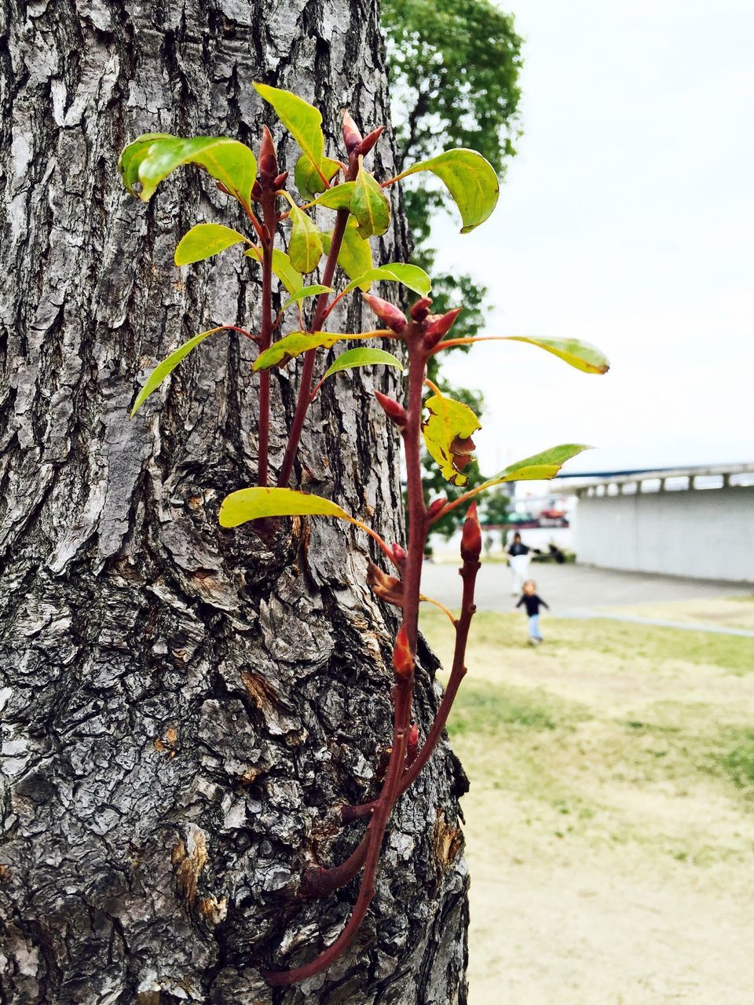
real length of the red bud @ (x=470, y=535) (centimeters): 2.1
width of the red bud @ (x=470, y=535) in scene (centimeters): 0.7
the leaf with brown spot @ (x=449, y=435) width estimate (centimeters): 2.4
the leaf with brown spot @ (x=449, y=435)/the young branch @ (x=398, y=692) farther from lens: leaf with brown spot
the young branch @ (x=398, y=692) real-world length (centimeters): 23.0
